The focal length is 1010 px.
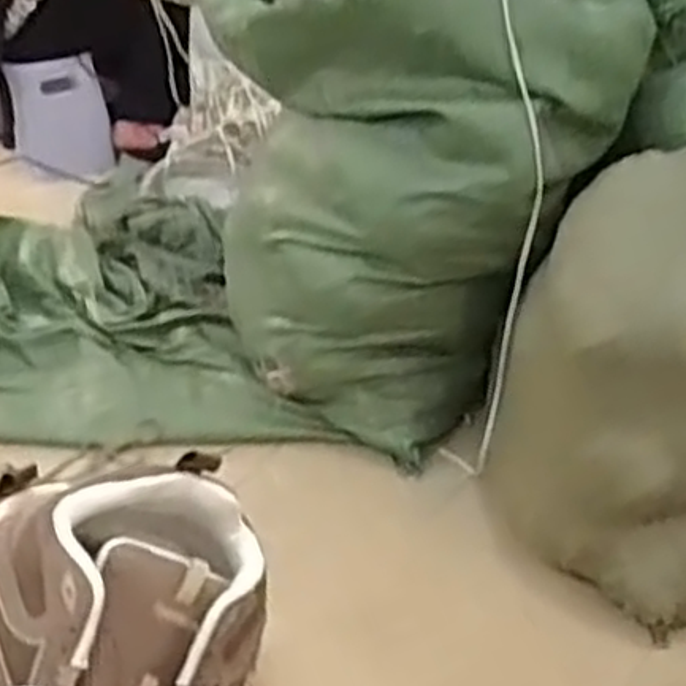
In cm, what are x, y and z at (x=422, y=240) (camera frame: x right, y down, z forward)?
(10.2, -12.9, 129.4)

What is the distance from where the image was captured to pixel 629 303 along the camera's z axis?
110.0 centimetres

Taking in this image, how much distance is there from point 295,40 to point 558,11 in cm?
32.5

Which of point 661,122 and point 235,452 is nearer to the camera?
point 661,122

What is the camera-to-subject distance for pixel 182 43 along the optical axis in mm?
2513

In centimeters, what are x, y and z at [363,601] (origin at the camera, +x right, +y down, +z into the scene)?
(2.3, 29.0, 111.3)

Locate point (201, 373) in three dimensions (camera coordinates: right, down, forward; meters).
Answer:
(-0.225, 0.051, 1.646)

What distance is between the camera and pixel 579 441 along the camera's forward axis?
1.150 m

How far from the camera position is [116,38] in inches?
97.53

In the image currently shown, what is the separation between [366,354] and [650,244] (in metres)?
0.462

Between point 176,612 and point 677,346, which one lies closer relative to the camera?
point 176,612

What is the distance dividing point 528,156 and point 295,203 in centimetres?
32.8

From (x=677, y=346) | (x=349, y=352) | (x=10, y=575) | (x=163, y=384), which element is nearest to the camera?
(x=10, y=575)

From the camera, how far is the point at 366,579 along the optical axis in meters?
1.124

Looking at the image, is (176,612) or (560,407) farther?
(560,407)

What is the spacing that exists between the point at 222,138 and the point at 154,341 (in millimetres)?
631

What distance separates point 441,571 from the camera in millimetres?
1156

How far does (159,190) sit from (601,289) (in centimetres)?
119.8

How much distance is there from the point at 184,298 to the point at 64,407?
319 mm

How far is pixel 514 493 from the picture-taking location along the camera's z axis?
49.34 inches

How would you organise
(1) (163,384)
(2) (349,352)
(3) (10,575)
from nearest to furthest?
(3) (10,575) < (2) (349,352) < (1) (163,384)

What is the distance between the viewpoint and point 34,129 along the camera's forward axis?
2.344 metres

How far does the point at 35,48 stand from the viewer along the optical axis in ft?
7.797
